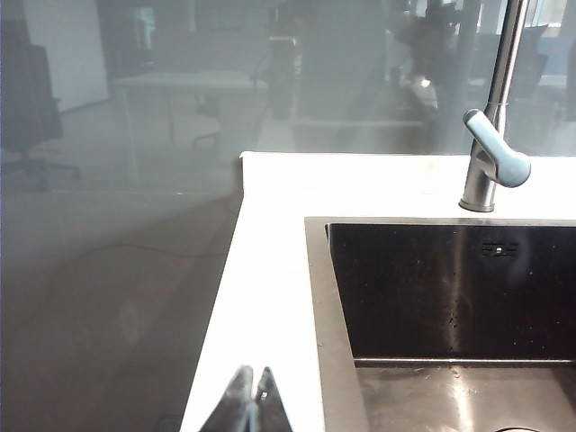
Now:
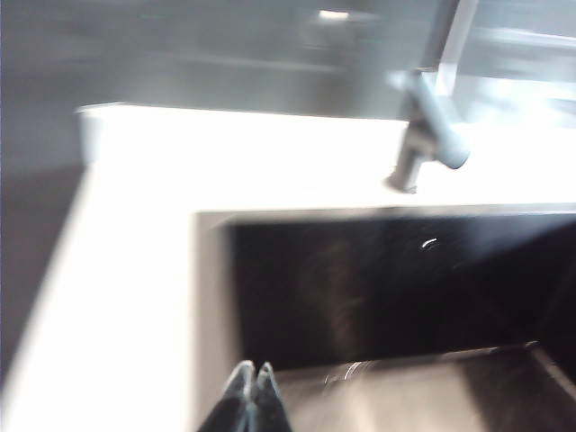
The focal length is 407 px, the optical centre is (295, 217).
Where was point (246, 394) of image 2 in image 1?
on the gripper
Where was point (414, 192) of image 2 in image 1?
[491, 209]
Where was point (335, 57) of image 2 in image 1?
[417, 109]
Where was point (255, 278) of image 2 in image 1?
[351, 269]
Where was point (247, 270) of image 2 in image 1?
[346, 262]
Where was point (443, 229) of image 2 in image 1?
[511, 237]
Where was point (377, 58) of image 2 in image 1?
[453, 107]
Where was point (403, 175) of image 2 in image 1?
[478, 195]
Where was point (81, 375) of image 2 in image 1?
[246, 289]
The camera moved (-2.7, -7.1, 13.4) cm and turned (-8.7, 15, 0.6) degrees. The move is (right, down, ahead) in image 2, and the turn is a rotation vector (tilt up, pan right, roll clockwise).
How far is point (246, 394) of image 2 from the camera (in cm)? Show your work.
Same point in image 1: it moves with the camera, so can't triangulate
Estimated depth: about 8.6 cm
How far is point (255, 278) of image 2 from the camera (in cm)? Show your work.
Same point in image 1: (351, 269)
Lens distortion: small
Without the rotation = (351, 269) rotated by (8.7, -15, -0.6) degrees = (244, 207)
Shift in y = 207 - 278 = -71 px
Pixels from centre = 207 - 217 = -10 px
Depth = (focal length * move down - pixels from centre * move ahead) / shift = (407 * (-7.1) - (-10) * 13.4) / (-71) = (-2889.7 - (-134)) / (-71) = -2755.7 / (-71) = 38.8 cm
